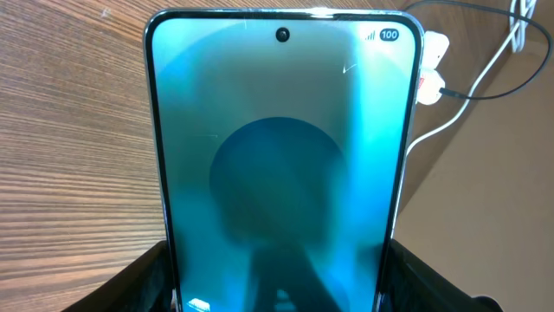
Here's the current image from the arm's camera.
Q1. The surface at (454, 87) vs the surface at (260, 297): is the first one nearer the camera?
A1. No

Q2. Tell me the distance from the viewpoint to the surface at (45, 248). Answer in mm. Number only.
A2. 257

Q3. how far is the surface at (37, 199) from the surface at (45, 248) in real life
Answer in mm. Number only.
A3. 57

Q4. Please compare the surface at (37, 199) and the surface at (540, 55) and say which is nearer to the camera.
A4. surface at (37, 199)

